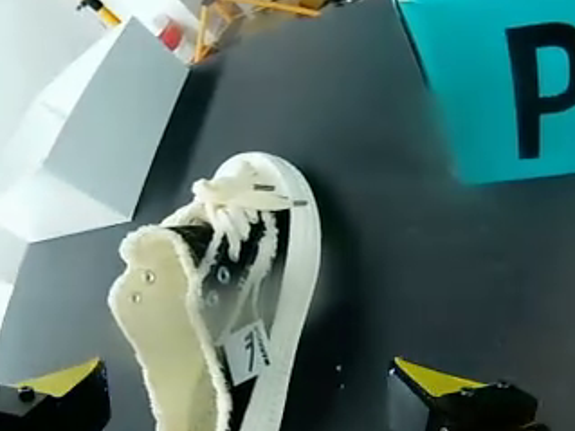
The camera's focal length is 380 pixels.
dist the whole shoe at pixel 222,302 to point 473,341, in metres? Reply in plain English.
It comes to 0.154 m.
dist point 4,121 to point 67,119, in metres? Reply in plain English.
It comes to 1.342 m.
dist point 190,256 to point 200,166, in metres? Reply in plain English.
It comes to 0.251 m.
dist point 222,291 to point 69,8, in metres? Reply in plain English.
It comes to 1.953 m.
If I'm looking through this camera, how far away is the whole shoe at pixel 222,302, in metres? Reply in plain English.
0.211 m.
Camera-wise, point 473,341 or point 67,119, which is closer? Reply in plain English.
Point 473,341 is nearer.
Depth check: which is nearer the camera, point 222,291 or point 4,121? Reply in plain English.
Point 222,291 is closer.
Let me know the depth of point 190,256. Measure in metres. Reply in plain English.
Its depth is about 0.201 m.
